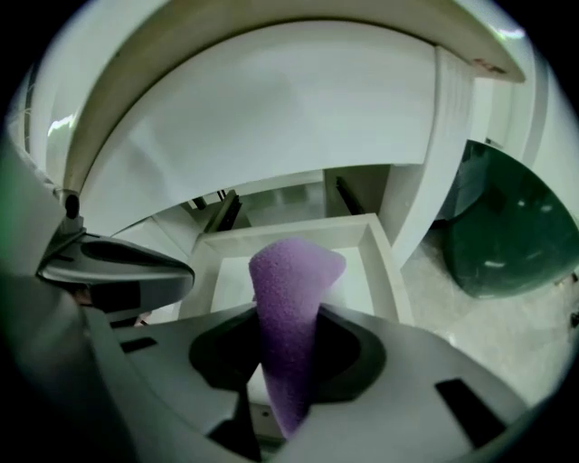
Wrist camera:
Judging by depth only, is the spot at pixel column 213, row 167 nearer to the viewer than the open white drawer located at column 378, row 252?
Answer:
yes
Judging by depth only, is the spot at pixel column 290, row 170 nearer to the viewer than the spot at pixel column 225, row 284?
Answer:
yes
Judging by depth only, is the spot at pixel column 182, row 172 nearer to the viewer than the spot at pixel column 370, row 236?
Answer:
yes
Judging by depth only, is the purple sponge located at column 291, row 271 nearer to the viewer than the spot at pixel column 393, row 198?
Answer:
yes
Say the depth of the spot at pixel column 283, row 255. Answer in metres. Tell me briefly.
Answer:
0.086 m.
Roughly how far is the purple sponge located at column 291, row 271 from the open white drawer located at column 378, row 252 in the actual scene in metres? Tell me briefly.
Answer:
Roughly 0.103 m.
